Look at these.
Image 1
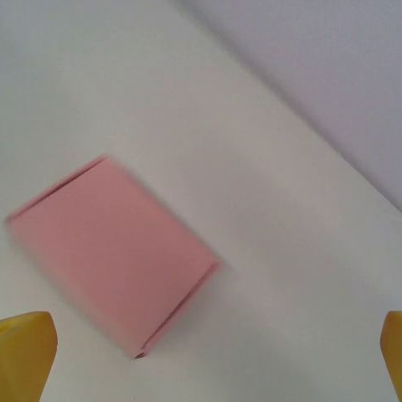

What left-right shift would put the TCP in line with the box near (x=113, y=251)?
The lateral offset of the box near (x=113, y=251) from the gripper fingertips is 8.9 centimeters to the left.
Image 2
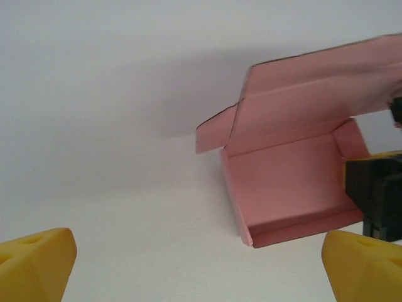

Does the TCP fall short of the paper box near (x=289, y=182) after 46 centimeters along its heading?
No
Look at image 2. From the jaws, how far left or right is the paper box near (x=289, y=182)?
Laterally, the paper box near (x=289, y=182) lies away from the gripper tips by 10.6 centimeters to the right.
